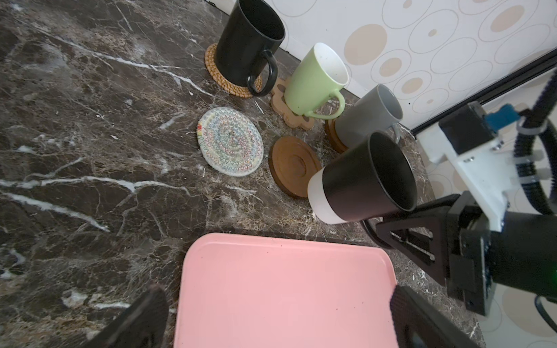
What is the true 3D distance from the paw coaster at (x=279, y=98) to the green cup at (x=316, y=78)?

9.0cm.

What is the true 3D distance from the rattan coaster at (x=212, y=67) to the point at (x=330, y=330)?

41.5cm.

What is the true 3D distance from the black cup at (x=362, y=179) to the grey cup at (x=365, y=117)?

26.1cm.

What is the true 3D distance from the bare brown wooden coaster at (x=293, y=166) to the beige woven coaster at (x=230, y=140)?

11.5cm.

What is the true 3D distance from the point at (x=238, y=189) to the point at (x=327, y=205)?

12.5cm.

